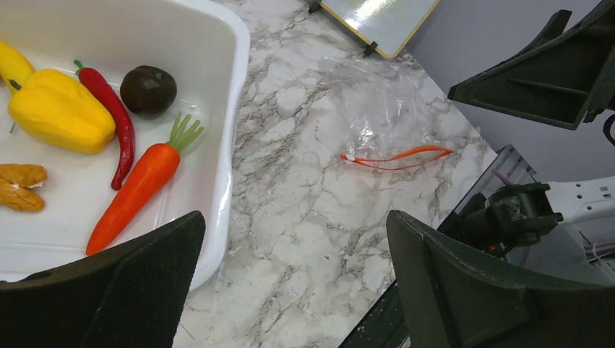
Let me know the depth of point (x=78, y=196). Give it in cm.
34.5 centimetres
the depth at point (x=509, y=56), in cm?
66.4 centimetres
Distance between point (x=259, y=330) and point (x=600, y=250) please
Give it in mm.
766 millimetres
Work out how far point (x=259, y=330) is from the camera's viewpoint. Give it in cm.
36.7 centimetres
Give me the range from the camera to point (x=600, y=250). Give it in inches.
26.9 inches
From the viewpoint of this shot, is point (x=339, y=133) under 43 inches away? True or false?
True
